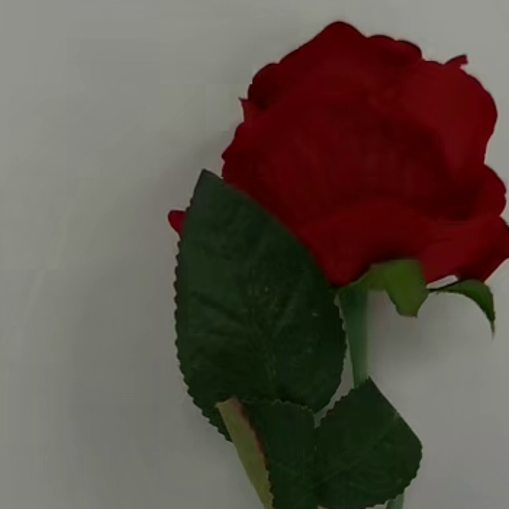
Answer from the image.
the red rose at (358, 151) width across - 6.6 centimeters
the red rose at (358, 151) z distance from camera - 13.5 centimeters
